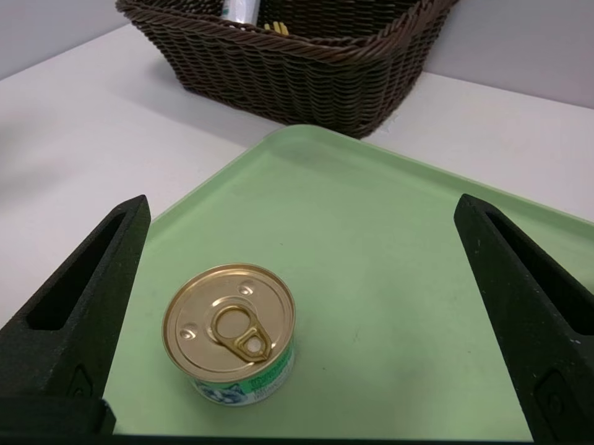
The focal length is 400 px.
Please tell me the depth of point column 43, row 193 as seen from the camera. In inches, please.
13.2 inches.
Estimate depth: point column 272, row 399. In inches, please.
8.0 inches.
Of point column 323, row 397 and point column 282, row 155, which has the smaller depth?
Point column 323, row 397.
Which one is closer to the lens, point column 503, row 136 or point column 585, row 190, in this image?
Point column 585, row 190.
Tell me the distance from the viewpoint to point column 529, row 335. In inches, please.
3.4 inches.
